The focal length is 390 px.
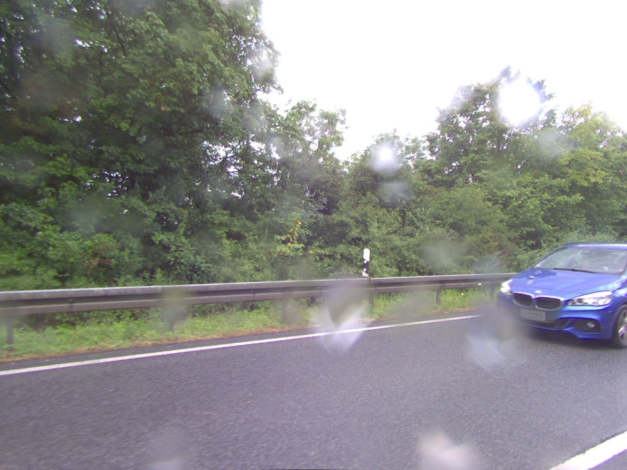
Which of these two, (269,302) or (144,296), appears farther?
(269,302)

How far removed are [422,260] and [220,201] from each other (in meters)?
6.21

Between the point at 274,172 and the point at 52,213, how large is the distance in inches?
288

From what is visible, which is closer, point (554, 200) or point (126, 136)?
point (126, 136)

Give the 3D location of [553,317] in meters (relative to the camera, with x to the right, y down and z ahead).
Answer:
(4.10, 1.36, 6.65)

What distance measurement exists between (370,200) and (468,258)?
137 inches

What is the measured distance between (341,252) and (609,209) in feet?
54.6

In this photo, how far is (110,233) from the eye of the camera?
8.13 meters

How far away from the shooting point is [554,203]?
56.8ft

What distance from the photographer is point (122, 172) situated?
9.16m

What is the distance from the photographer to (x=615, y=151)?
2466 centimetres

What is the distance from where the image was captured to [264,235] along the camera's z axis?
10.2 meters

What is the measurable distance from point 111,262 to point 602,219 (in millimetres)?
22857

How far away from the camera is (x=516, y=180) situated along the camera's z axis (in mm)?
18972

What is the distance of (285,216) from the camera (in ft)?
33.4

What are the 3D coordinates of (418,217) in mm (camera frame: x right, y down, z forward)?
(3525, -552, 13063)

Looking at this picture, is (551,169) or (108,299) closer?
(108,299)

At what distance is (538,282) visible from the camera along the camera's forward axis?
6.87 m

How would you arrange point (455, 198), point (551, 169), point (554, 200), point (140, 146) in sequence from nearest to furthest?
1. point (140, 146)
2. point (455, 198)
3. point (554, 200)
4. point (551, 169)

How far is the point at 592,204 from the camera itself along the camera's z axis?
829 inches

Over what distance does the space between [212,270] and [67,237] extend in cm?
269

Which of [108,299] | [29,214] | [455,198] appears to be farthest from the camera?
[455,198]

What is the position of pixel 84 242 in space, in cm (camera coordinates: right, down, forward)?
(-435, 14, 725)
